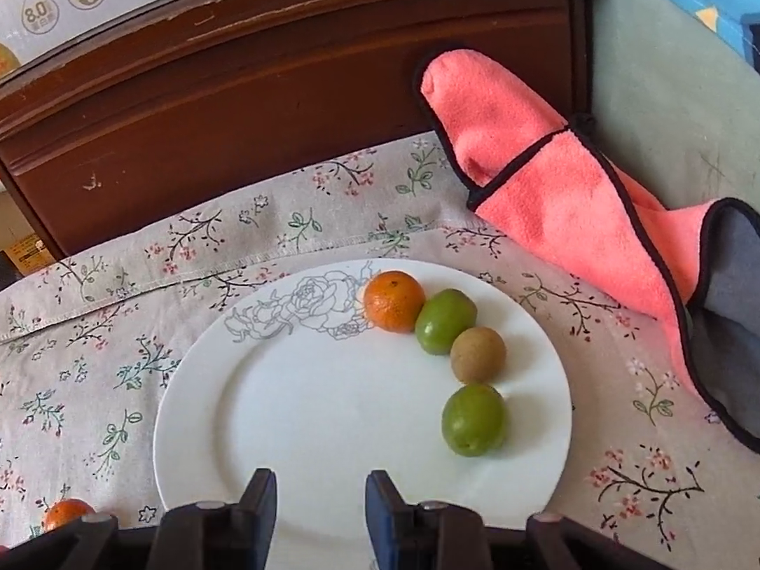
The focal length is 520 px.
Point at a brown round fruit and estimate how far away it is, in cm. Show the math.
Pixel: (480, 348)
Opposite edges: (449, 357), (506, 351)
Apparent size = √((506 − 449)² + (357 − 351)²) = 57 px
Physical size ≈ 2.7 cm
Depth = focal length × physical size / apparent size = 520 × 2.7 / 57 = 24.6 cm
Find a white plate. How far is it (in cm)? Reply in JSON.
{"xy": [289, 383], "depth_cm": 27.9}
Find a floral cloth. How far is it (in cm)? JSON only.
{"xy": [68, 360], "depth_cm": 35.1}
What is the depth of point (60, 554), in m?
0.075
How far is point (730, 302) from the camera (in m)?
0.212
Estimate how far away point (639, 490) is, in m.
0.194
